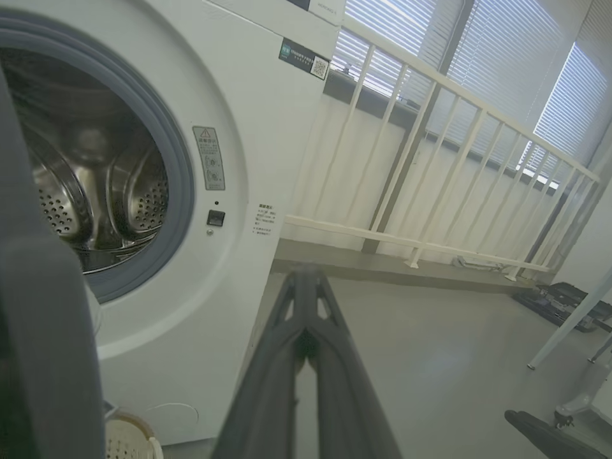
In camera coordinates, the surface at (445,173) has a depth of 152.1 centimetres.
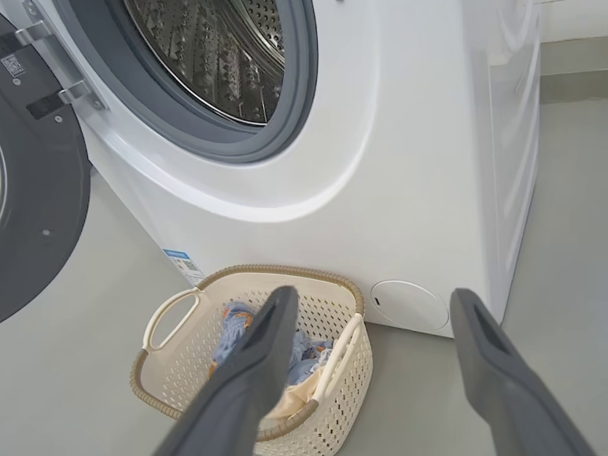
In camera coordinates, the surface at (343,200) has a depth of 40.9 centimetres.
